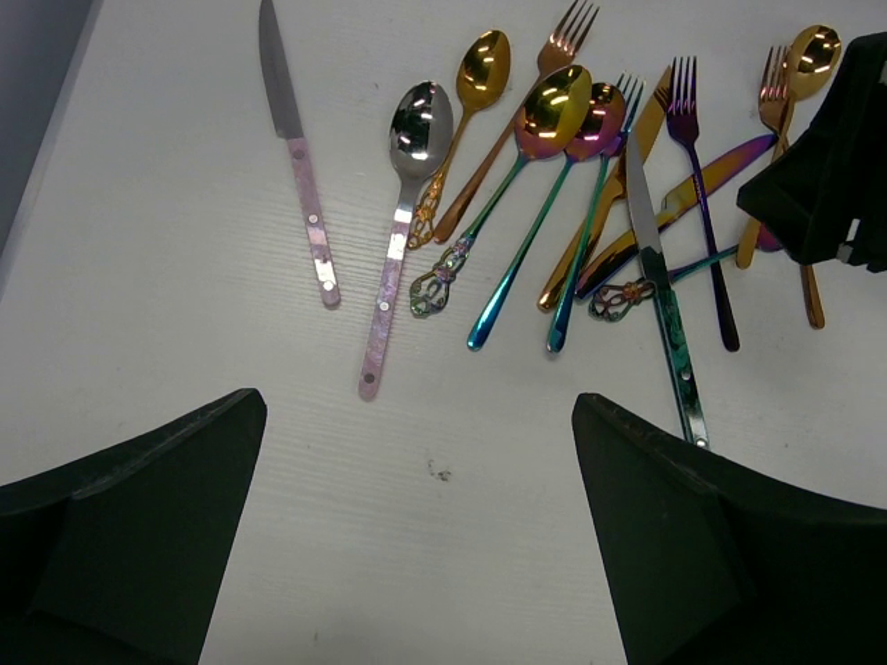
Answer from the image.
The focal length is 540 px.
Prompt: Which way would a fan aimed from the gold knife at pixel 647,125 at the gold spoon at pixel 485,68 push the air, right or left as seen by the camera?
Response: Left

Prompt: For someone standing across from the camera and looking straight back at it, is the gold knife at pixel 647,125 to the left or right of the pink-handled knife at pixel 279,83?
Response: Left

Prompt: To drag a cursor across this photo from the gold spoon at pixel 485,68 to the pink-handled knife at pixel 279,83, which way would you move the mouse, left or right?
Response: Left

